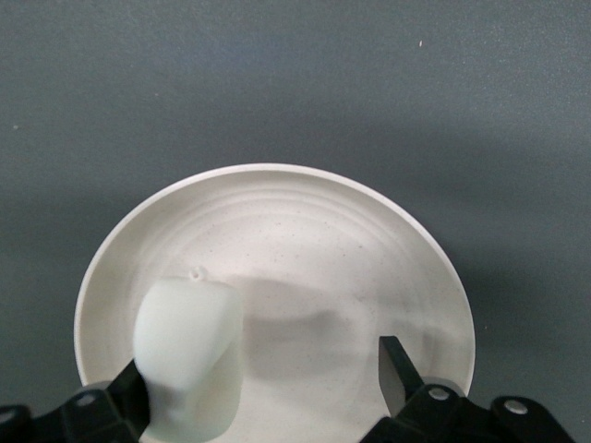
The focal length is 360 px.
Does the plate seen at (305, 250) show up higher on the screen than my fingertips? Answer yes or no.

yes

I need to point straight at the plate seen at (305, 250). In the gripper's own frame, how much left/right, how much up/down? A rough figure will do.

1 centimeter right, 5 centimeters up

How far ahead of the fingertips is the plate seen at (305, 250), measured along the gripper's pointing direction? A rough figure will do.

approx. 2 centimeters

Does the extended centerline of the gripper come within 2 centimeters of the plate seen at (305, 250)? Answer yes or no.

no

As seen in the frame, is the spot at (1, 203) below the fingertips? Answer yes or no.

no

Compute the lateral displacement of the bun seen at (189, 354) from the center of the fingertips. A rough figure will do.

3 centimeters left

